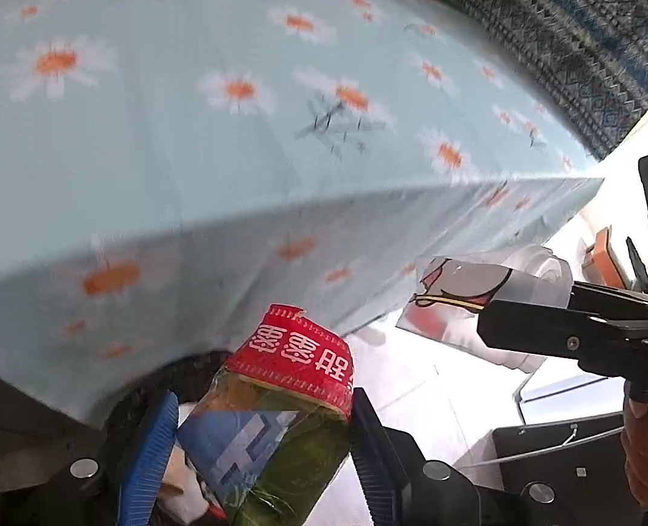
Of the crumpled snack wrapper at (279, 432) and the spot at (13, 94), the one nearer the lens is the crumpled snack wrapper at (279, 432).
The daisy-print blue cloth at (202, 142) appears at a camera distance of 153 mm.
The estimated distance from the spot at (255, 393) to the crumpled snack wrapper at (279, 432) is 13 mm.
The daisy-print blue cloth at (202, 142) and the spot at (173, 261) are 54 mm apart.
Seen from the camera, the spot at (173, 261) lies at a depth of 151 mm.
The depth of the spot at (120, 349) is 235 mm.
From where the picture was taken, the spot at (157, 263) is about 146 mm away.
